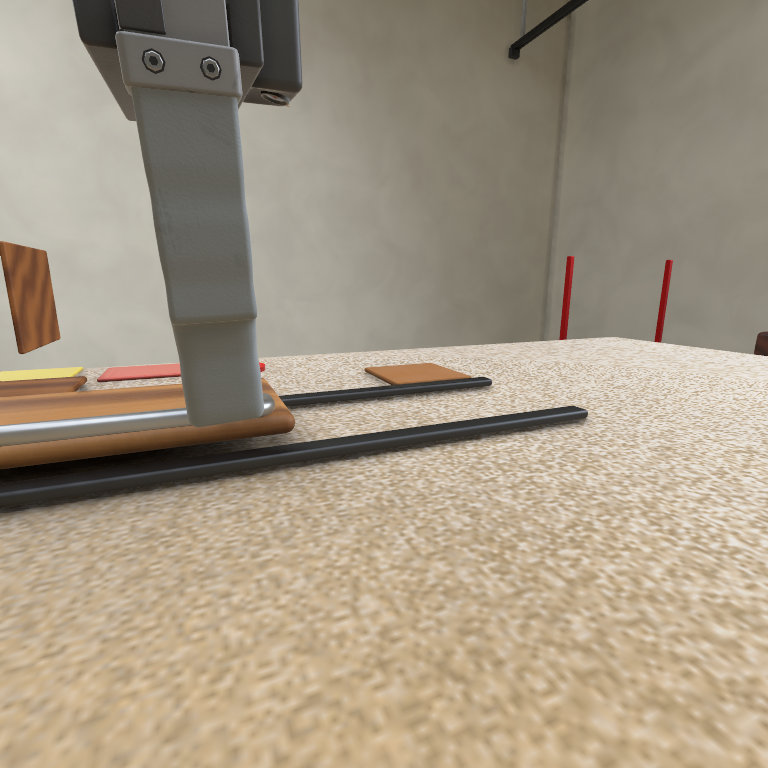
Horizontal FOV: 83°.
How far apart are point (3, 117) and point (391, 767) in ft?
9.998

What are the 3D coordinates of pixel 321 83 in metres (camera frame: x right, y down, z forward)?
(-0.376, -1.807, 2.623)

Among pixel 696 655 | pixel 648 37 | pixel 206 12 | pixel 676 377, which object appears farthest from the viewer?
pixel 648 37

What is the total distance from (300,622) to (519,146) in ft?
12.276

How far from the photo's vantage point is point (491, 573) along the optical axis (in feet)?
0.563

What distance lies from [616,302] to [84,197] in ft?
10.827

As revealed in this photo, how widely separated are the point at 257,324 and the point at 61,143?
4.288ft

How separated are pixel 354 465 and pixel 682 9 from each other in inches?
139.87

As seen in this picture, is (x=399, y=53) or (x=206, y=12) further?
(x=399, y=53)

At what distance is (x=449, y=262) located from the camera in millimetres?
3207

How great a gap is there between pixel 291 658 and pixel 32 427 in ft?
0.551

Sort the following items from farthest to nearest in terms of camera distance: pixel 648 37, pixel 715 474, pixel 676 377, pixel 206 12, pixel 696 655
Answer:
pixel 648 37 > pixel 676 377 > pixel 715 474 > pixel 696 655 > pixel 206 12

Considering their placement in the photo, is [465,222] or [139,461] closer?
[139,461]

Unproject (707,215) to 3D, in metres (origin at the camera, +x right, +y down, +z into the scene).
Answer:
(1.821, -0.948, 2.456)

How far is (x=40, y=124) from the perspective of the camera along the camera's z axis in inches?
85.19

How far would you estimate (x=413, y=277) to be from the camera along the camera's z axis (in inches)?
122.80

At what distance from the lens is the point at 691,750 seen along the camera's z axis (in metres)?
0.107

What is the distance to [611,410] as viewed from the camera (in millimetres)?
396

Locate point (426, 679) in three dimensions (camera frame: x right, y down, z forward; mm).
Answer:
(12, 85, 125)

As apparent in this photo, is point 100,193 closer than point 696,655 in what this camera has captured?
No

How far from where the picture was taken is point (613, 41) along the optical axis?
2890 mm

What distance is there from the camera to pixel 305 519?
21.1cm

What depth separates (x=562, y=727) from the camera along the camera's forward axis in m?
0.112
